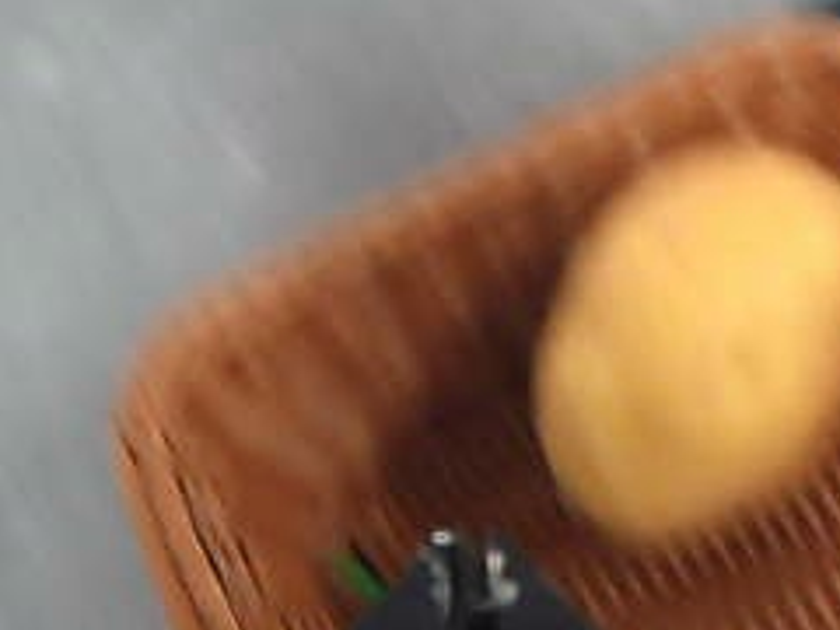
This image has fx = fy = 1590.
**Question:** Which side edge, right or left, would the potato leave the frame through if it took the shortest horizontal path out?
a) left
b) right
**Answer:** b)

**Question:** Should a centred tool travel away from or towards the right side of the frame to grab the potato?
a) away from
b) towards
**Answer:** b)

